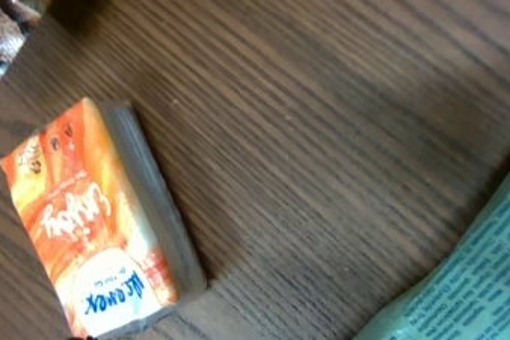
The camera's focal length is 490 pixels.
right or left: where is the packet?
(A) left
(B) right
(A) left
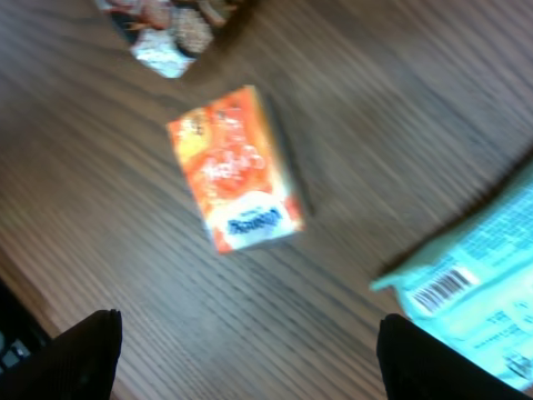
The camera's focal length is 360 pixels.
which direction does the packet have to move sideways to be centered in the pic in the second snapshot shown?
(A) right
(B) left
(B) left
